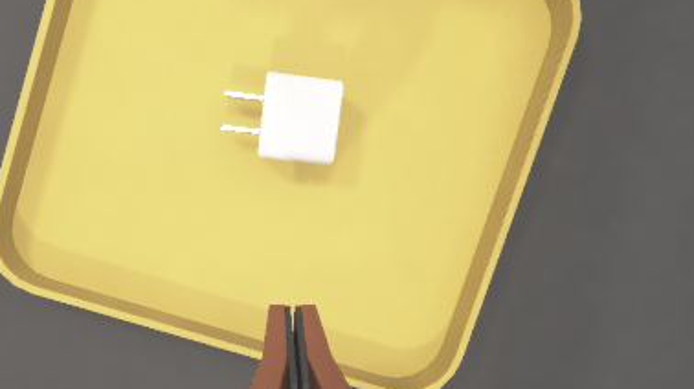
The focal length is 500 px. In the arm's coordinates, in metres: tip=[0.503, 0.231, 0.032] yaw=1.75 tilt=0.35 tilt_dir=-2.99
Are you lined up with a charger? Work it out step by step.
Charger: at (296, 118)
Spot straight below the gripper: (280, 289)
Error right in the image: about 0.003 m
Error up in the image: about 0.069 m
Image right, in the arm's axes = (cos(yaw), sin(yaw)) = (cos(1.75), sin(1.75)) = (-0.178, 0.984)
Image up, in the arm's axes = (-sin(yaw), cos(yaw)) = (-0.984, -0.178)
Move = error right * image right + error up * image up = 0.003 * (-0.178, 0.984) + 0.069 * (-0.984, -0.178) = (-0.068, -0.009) m
New position = tip + move = (0.503, 0.231) + (-0.068, -0.009) = (0.435, 0.222) m
Distance to move = sqrt((-0.068)^2 + (-0.009)^2) = 0.069 m
Lined up (within 0.02 m)? 0.069 >= 0.02, so no
